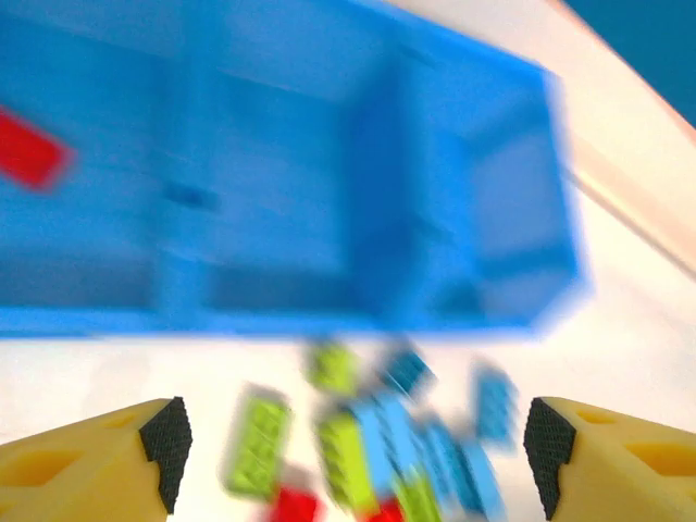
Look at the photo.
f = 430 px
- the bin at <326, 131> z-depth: 39.2 cm
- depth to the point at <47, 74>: 29.6 cm
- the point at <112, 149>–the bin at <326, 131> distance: 17.8 cm
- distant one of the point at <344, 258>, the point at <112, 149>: The point at <344, 258>
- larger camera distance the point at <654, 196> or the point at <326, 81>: The point at <654, 196>
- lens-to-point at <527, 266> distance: 38.9 cm
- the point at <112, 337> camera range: 28.3 cm
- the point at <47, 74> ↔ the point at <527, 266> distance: 40.9 cm
